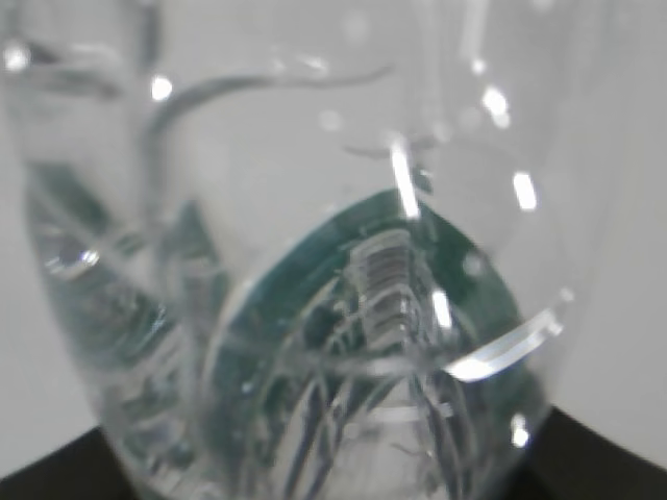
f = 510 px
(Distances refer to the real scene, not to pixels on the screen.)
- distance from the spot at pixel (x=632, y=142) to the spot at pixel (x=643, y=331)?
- 111 mm
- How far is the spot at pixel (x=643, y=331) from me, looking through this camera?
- 284 mm
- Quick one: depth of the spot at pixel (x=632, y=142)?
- 306 mm
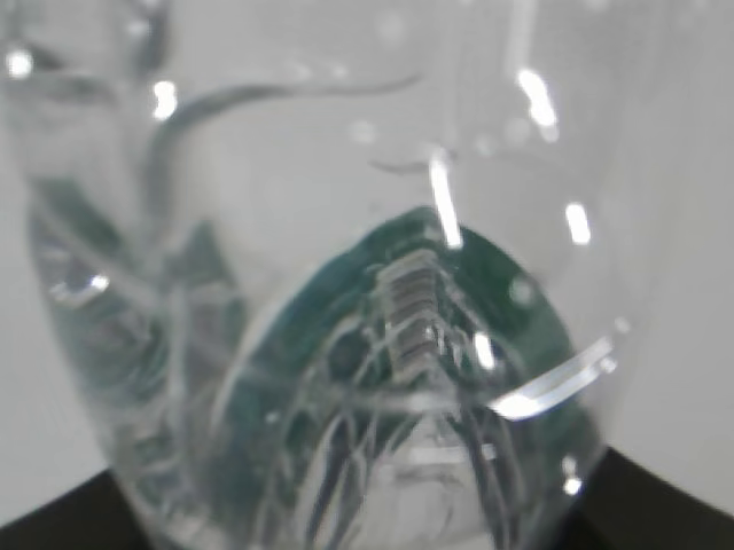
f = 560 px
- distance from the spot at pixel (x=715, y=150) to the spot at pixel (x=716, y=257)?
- 57 mm
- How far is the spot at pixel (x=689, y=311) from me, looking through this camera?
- 294 mm
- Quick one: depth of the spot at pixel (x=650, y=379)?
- 297 mm
